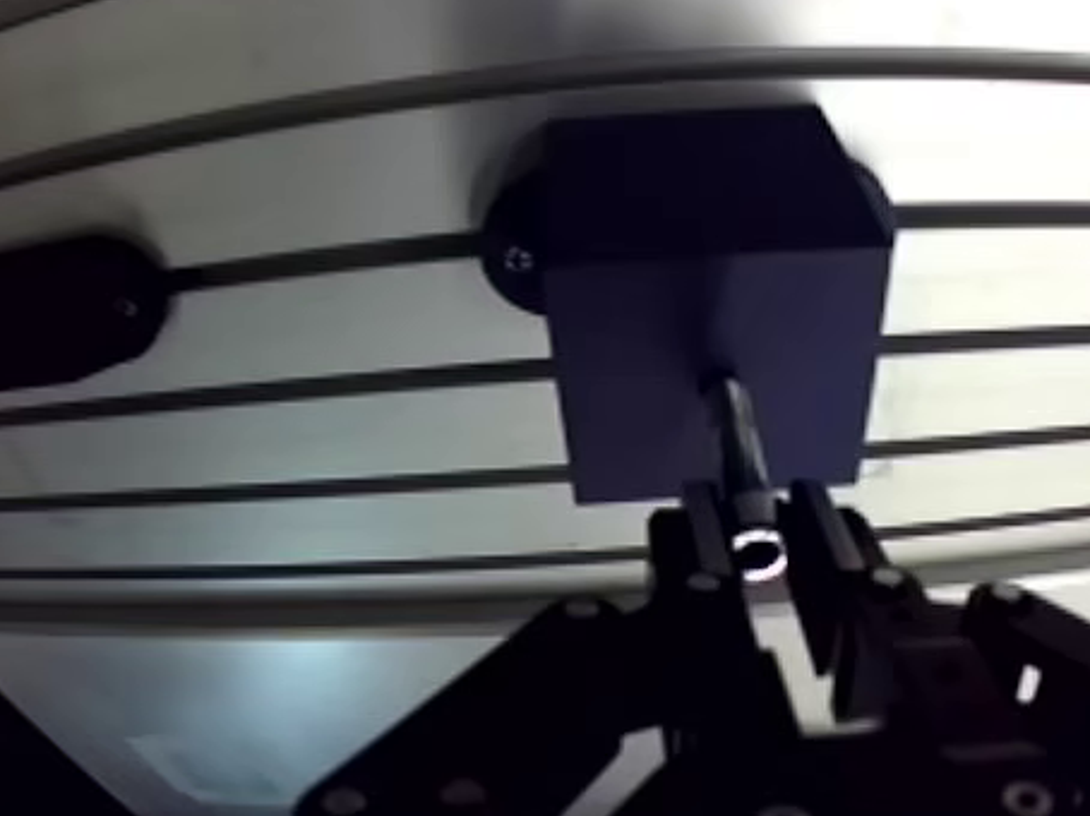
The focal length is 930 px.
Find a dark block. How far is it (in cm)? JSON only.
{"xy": [716, 234], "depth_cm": 19.2}
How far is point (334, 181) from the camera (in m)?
0.249
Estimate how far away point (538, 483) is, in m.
0.339
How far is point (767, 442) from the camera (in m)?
0.222
